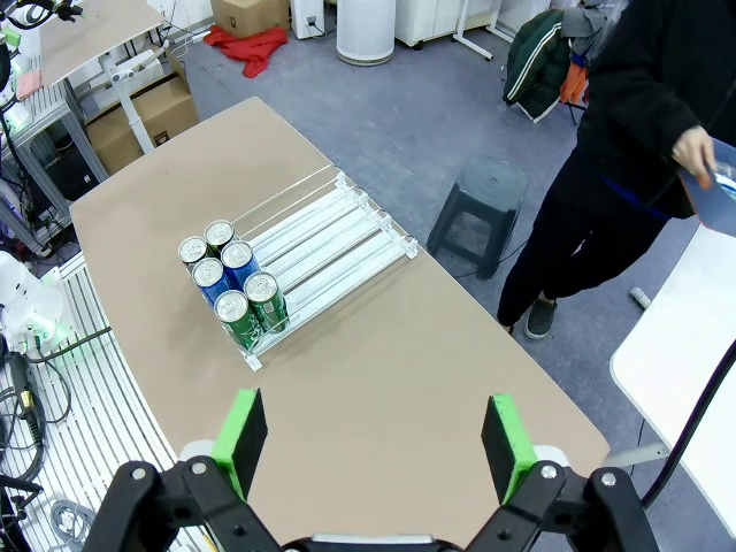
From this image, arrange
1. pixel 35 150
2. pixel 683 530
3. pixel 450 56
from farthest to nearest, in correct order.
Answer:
pixel 450 56
pixel 35 150
pixel 683 530

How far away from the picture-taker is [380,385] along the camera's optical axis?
2.220 feet

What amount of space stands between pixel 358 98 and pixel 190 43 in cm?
164.7

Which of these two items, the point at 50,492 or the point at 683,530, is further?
the point at 683,530

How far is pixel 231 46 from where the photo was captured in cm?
254.2

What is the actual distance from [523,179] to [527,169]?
0.69 m

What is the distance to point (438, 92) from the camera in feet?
7.84

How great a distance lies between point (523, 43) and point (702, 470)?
85.10 inches

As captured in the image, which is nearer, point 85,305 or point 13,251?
point 85,305

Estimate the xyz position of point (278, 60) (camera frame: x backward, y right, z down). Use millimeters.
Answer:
(-2538, -614, -1567)

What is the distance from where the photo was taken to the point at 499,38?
9.144 ft

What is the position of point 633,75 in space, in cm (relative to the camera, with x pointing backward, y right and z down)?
(-58.4, 49.4, -39.1)

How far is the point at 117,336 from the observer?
2.314 ft

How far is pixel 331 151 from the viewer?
2.12 m

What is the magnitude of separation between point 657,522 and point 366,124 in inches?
98.68

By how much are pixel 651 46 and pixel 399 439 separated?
2.744 ft

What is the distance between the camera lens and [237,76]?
8.049ft

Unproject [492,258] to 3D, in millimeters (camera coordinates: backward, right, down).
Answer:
(-1677, 525, -116)

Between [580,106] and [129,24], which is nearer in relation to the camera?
[129,24]

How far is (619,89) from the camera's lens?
2.031 ft

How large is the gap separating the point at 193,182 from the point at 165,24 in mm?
2813

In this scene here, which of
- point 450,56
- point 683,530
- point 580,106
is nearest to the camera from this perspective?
point 683,530

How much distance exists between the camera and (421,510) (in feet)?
1.90
